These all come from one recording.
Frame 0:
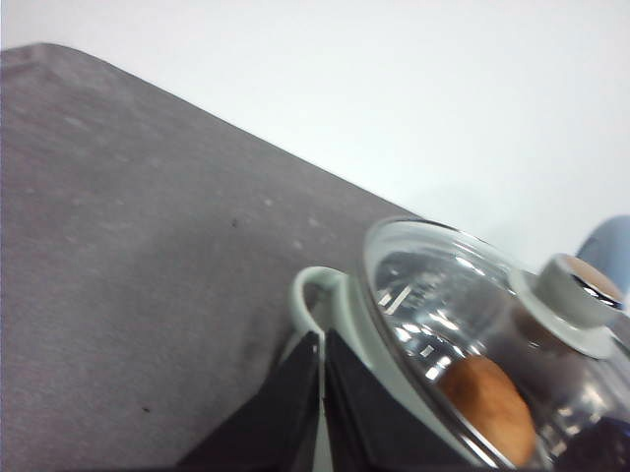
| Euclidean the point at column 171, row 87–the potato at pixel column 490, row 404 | 651 millimeters |
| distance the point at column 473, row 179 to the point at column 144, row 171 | 548 millimeters |
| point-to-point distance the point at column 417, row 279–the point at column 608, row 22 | 590 millimeters |
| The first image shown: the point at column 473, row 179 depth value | 793 millimeters |
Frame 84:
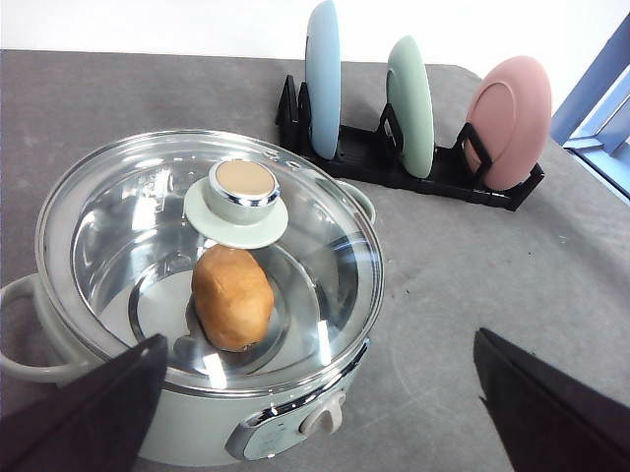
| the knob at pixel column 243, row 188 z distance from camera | 284 millimeters |
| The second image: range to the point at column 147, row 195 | 376 millimeters |
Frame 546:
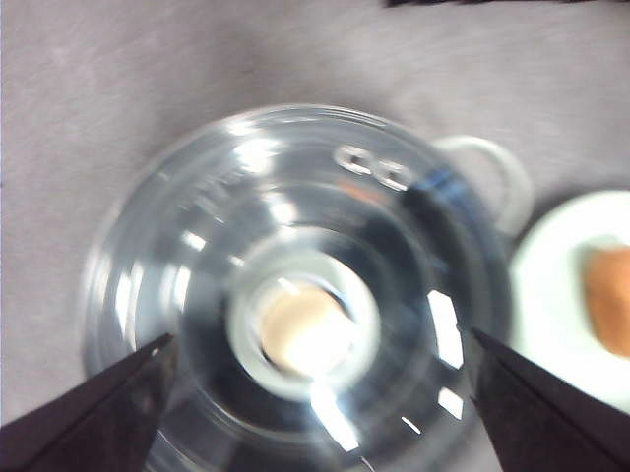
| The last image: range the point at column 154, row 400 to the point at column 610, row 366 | 415 millimeters |
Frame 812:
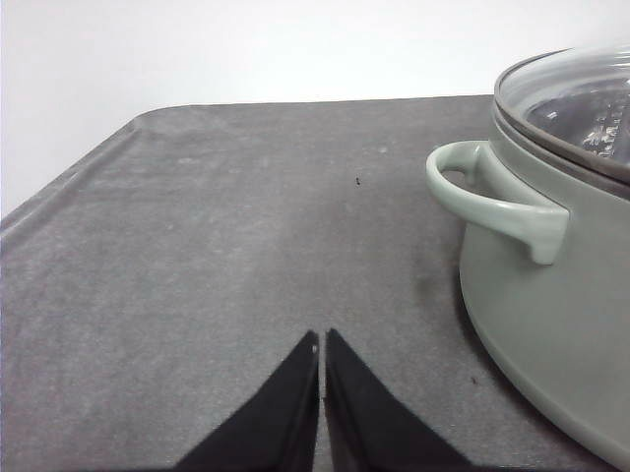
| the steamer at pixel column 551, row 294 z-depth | 183 millimeters |
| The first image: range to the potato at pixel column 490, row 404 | 282 millimeters |
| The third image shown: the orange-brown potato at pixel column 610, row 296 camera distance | 360 millimeters |
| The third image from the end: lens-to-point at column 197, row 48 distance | 767 millimeters |
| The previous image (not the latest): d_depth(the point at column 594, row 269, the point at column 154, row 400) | 269 millimeters |
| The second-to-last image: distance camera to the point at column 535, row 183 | 410 millimeters |
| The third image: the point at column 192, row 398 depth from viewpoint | 300 millimeters |
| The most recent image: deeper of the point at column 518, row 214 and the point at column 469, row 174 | The point at column 469, row 174 |
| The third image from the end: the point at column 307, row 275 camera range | 446 millimeters |
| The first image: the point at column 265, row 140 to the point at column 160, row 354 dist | 500 millimeters |
